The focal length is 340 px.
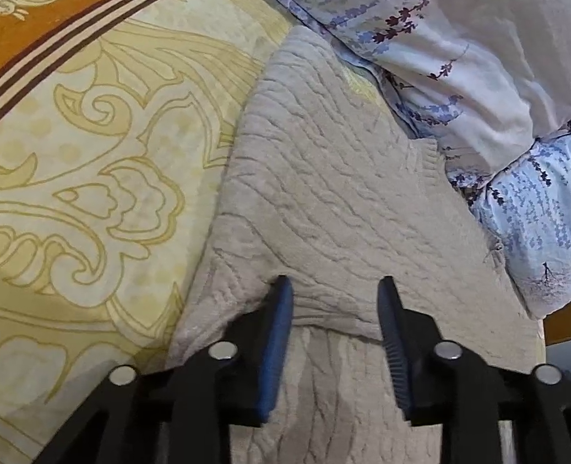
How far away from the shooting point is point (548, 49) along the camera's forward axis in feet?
0.616

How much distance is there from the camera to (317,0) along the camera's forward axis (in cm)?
19.1

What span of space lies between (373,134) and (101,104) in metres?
0.165

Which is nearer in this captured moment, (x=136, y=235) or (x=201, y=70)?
(x=136, y=235)

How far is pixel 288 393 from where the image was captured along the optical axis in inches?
4.47

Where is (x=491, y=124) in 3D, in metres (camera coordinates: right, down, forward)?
(0.183, -0.095, 0.251)

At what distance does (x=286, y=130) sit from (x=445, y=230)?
0.182m

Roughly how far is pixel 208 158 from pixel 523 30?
251 mm

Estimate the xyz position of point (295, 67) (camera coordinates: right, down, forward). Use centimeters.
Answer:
(0.3, -8.6, 16.3)

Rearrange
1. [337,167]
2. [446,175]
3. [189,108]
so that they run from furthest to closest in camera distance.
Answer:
[446,175] > [337,167] > [189,108]

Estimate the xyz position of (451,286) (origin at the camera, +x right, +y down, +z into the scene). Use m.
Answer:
(0.129, 0.045, 0.240)

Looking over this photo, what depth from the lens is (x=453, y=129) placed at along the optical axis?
0.255 m

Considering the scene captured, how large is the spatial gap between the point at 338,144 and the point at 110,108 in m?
0.118

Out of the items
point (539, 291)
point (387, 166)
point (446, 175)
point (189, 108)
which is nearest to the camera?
point (189, 108)

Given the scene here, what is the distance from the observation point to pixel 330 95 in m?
0.180

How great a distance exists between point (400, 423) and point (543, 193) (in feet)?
1.059

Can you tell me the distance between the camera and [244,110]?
0.491 ft

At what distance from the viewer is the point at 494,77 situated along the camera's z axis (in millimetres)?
222

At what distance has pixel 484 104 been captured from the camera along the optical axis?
235mm

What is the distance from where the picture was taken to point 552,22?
16.3cm

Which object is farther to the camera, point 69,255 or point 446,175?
point 446,175

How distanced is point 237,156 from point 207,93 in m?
0.035

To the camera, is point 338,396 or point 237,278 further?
point 338,396
